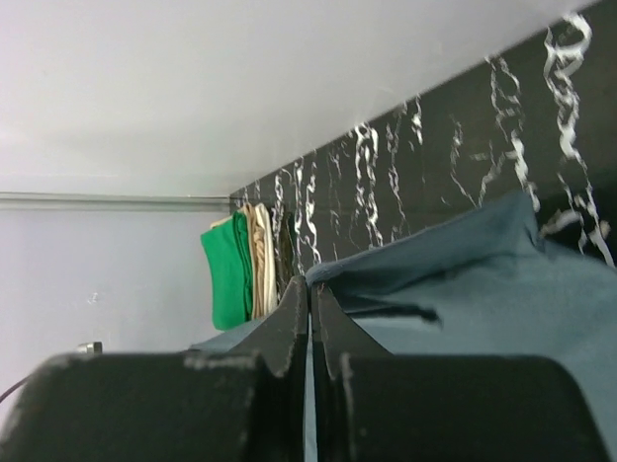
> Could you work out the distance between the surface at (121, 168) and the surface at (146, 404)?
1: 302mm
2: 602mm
2
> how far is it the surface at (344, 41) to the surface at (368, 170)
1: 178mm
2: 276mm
1
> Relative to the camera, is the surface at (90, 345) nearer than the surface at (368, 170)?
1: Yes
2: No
2
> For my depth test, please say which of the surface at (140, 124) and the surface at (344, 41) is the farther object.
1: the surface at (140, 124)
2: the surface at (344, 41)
1
